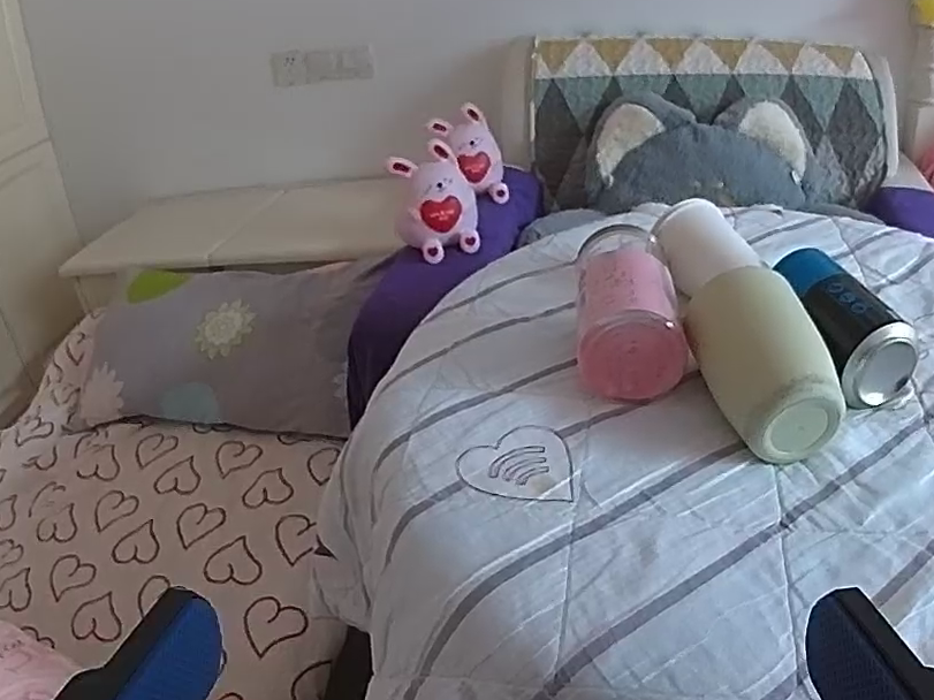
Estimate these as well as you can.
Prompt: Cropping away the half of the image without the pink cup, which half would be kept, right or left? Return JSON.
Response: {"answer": "right"}

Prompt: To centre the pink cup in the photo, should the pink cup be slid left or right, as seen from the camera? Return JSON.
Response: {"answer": "left"}

